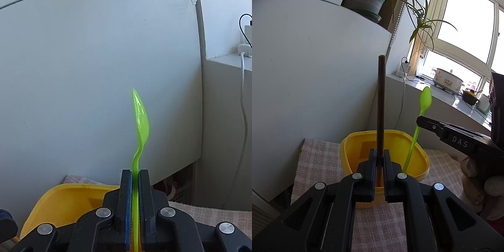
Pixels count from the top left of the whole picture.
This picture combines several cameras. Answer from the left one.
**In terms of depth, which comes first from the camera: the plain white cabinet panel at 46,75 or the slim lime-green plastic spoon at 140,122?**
The slim lime-green plastic spoon.

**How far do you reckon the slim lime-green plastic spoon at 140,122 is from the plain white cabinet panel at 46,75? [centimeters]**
Roughly 24.4 centimeters.

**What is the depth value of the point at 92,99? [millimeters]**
347 millimeters or so.

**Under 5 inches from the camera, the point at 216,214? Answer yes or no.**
No

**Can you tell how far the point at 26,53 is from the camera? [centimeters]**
Close to 26.2 centimeters.

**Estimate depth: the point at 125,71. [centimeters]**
Close to 35.0 centimeters.

